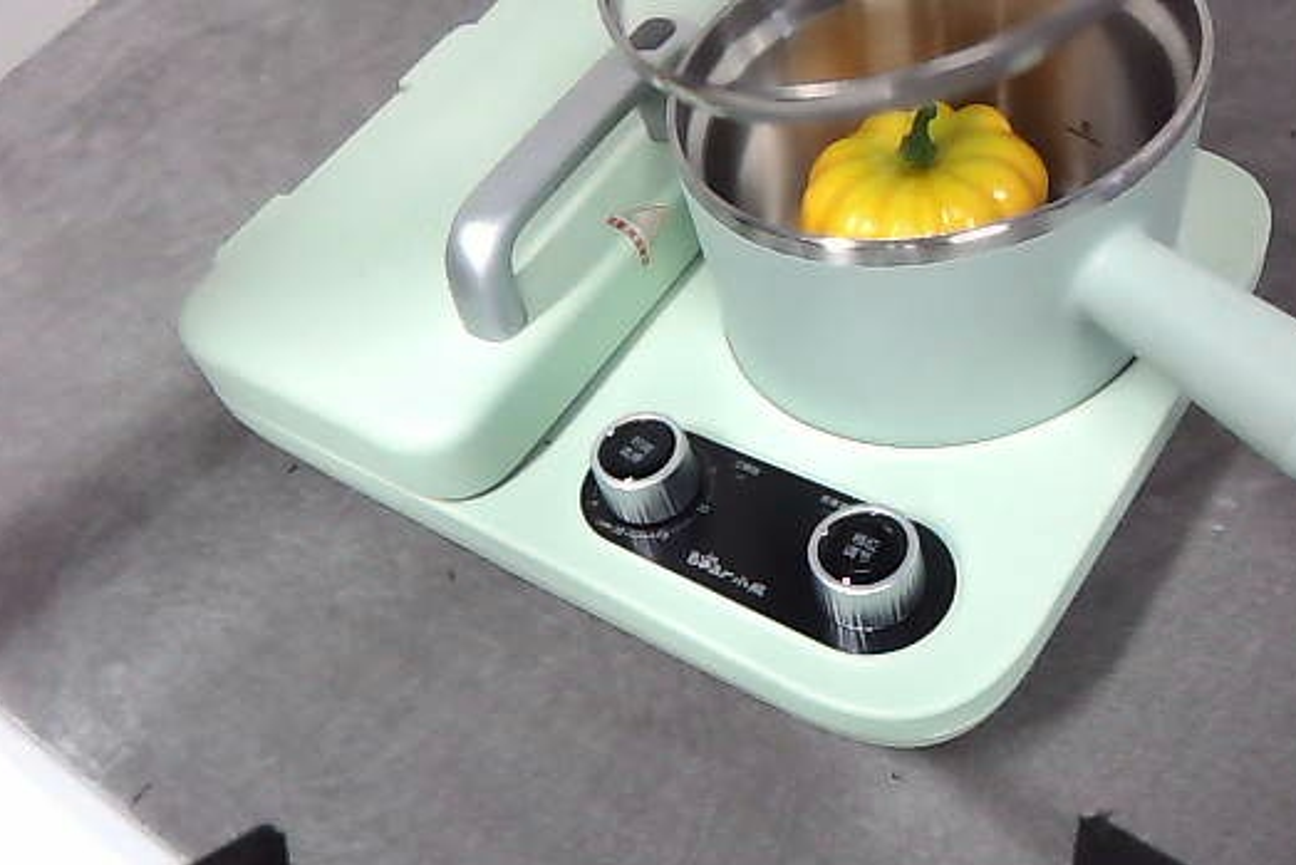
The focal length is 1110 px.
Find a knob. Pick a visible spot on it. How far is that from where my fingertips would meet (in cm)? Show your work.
Where the fingertips would meet: pixel (685, 860), depth ≈ 12.3 cm
Knob: pixel (643, 464), depth ≈ 36.4 cm
Ahead = object depth − fingertip depth = 36.4 − 12.3 = 24.1 cm
Right of the fingertips ≈ -1.2 cm
Down from the fingertips ≈ -7.1 cm
Distance = √(ahead² + right² + down²) = √(24.1² + (-1.2)² + (-7.1)²) = 25.2 cm
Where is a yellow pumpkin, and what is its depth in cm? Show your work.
Position in the image: (935, 172)
Edges: (803, 194), (1035, 151)
Apparent span = √((1035 − 803)² + (194 − 151)²) = 236 px
True span ≈ 7.4 cm
Depth = focal length × true span ÷ apparent span = 1110 × 7.4 ÷ 236 = 34.8 cm
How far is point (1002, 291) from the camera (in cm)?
30.6
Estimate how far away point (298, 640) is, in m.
0.46
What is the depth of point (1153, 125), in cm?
32.3
